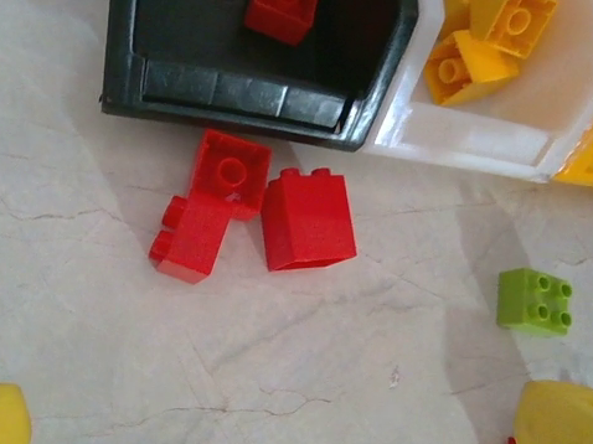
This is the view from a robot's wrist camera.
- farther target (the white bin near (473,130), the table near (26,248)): white bin
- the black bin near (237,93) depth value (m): 0.207
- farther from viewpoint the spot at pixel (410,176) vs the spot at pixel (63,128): spot at pixel (410,176)
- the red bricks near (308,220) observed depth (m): 0.213
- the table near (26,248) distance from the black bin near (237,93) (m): 0.109
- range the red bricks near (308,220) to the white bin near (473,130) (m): 0.102
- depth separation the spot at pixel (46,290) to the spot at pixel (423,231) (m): 0.083
